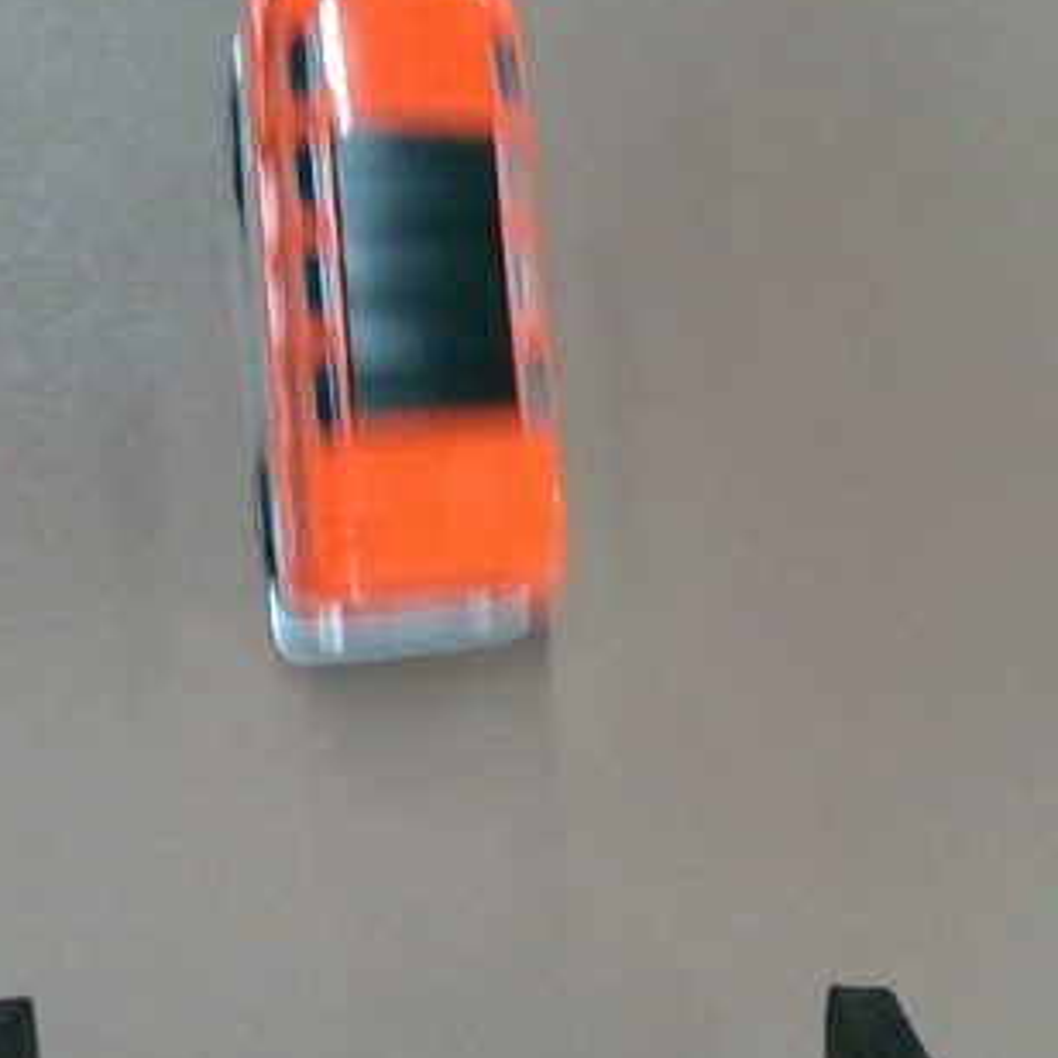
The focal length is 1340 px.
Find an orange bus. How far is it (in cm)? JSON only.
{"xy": [379, 91], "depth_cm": 22.1}
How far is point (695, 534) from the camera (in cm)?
27.3
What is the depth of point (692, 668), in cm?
27.0
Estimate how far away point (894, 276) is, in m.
0.291
